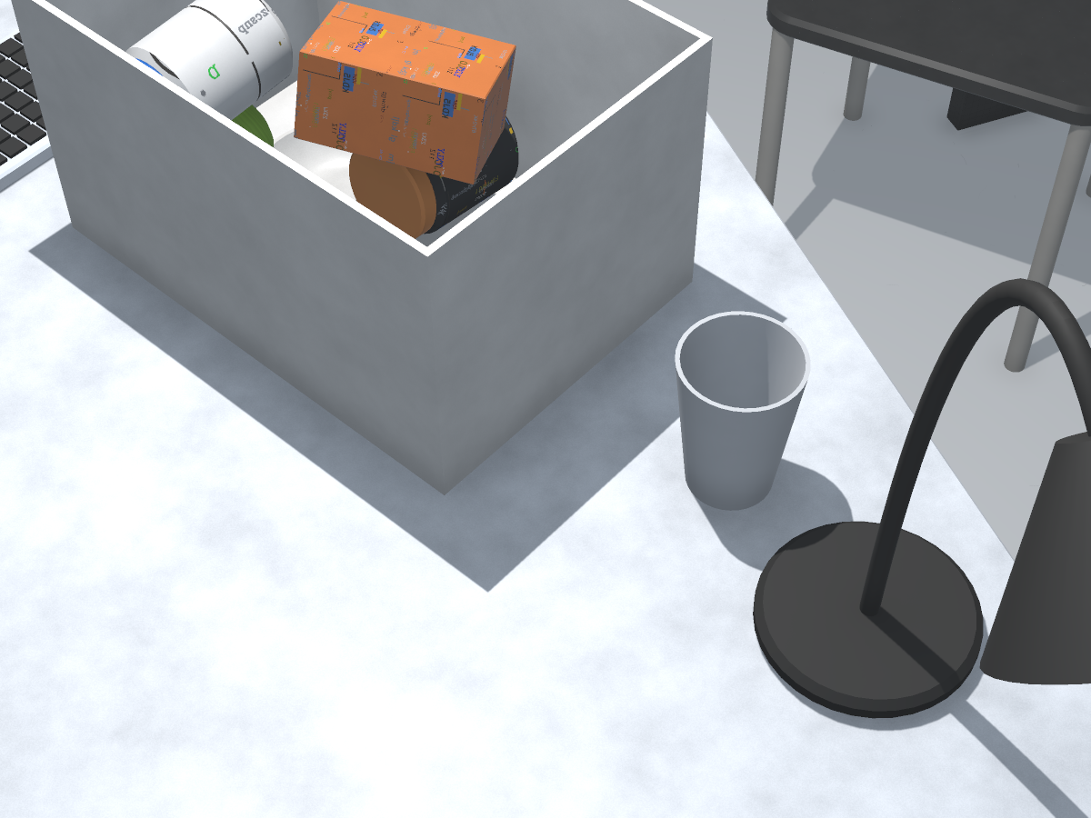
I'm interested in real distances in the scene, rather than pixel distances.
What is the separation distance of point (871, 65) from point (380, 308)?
1948mm

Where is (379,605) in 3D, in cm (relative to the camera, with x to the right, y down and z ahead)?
(-10.4, 12.3, 115.6)

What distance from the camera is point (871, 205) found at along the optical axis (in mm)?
2700

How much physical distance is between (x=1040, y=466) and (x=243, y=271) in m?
1.44

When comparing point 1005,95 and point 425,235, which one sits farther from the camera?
point 1005,95

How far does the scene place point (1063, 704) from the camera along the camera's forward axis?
1109 mm

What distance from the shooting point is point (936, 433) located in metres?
2.42

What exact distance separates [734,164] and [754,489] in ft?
1.09

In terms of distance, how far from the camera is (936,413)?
3.163ft

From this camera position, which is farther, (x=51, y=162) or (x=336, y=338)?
(x=51, y=162)

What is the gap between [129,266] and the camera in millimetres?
1346

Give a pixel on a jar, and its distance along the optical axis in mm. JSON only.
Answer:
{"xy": [220, 52], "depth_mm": 1239}

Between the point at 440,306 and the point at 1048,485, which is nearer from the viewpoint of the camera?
the point at 1048,485

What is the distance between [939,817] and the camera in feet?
3.48

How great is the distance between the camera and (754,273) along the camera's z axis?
1.34 metres

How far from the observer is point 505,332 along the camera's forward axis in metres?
1.16

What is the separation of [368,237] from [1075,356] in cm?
44.3

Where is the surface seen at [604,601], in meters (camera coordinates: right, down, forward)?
(0.037, 0.120, 1.158)
